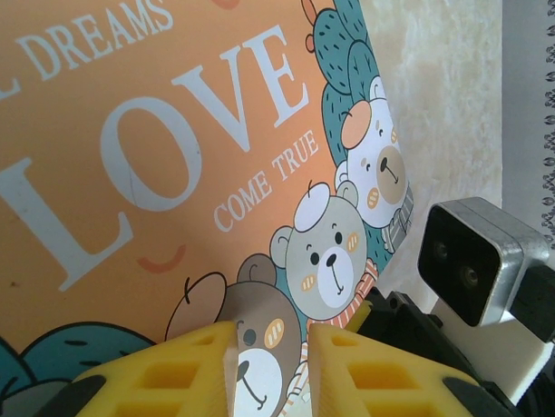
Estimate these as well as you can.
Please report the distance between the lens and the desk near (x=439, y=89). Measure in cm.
It's 35.1 cm away.

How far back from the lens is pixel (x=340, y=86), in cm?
Depth: 12.3 cm.

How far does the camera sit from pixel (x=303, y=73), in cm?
Roughly 10.9 cm from the viewpoint.

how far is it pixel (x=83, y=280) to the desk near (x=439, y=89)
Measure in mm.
About 367 mm, straight-line.

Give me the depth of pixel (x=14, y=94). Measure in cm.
It's about 6.0 cm away.

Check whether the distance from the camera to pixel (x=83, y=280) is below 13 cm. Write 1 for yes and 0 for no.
1

